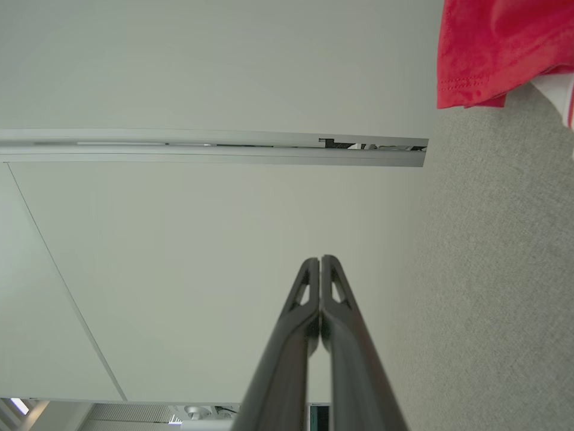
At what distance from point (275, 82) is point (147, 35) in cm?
23.4

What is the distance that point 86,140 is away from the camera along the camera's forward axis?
628mm

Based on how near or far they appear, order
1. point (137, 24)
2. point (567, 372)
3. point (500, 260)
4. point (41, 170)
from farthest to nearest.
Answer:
point (41, 170) > point (137, 24) > point (500, 260) > point (567, 372)

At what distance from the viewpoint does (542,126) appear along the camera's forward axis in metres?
0.163

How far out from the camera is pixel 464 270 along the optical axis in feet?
0.816

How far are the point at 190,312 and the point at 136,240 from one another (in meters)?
0.244

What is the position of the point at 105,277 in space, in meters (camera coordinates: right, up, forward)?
(-0.460, -0.158, 0.796)

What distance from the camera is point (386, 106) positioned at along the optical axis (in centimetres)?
55.6

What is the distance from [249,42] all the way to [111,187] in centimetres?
42.4

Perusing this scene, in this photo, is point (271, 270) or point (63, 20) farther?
point (271, 270)

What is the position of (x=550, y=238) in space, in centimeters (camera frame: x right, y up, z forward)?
(15.1, -1.3, 15.3)

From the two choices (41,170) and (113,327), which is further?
(113,327)

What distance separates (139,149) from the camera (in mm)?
633

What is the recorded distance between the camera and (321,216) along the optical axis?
0.660 meters

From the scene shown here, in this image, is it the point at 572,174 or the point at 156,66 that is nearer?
the point at 572,174

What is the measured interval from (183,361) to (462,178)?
37.50 inches

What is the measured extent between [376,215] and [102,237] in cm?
64.8

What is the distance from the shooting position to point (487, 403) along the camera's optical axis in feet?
0.683

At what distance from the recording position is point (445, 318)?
0.288 meters

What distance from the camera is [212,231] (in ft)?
2.318

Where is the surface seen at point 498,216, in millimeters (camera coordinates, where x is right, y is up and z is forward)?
(156, -1, 203)

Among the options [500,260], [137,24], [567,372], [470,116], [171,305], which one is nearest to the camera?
[567,372]

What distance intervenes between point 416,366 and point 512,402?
0.212m
